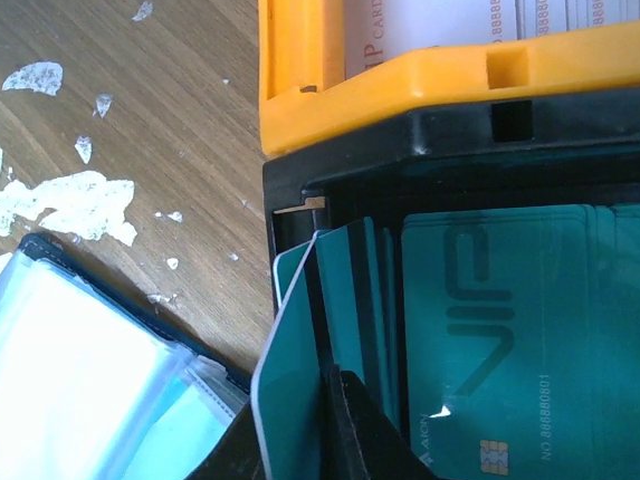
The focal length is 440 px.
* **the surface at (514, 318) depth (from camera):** 13 centimeters
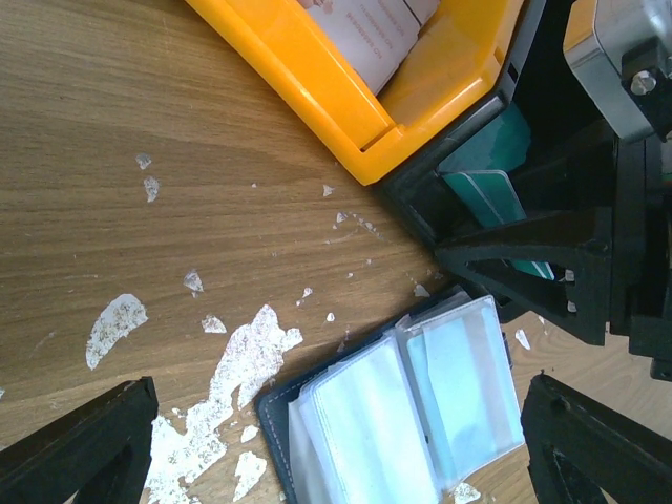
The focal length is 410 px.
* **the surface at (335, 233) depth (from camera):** 21 centimeters
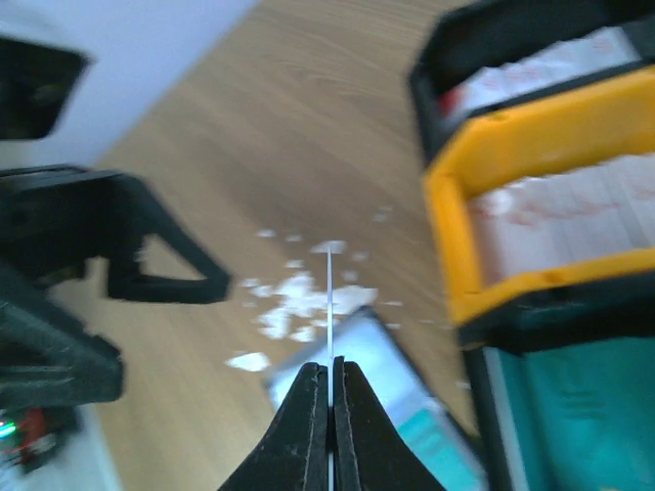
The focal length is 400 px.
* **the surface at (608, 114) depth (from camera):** 25 centimeters
